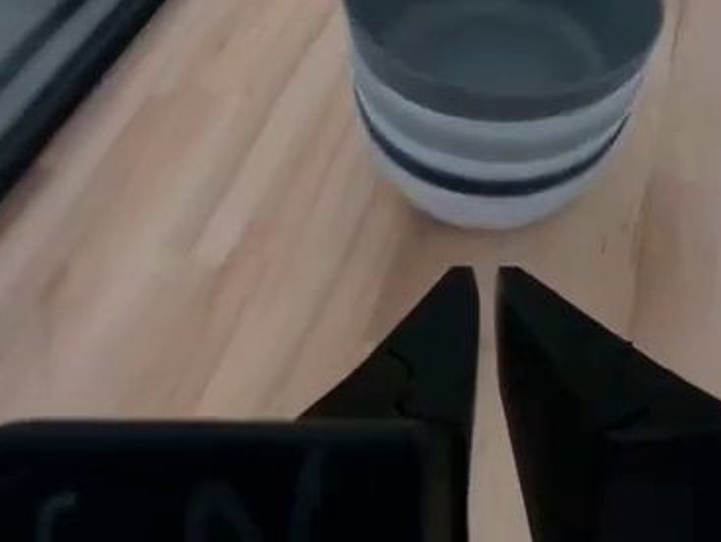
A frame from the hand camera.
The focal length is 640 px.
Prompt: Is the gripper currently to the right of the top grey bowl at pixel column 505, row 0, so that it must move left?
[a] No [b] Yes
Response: [a]

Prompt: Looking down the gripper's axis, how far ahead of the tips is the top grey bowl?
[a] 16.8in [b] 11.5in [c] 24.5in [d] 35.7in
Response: [b]

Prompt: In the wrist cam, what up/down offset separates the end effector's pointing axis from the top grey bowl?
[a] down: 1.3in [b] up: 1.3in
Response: [b]

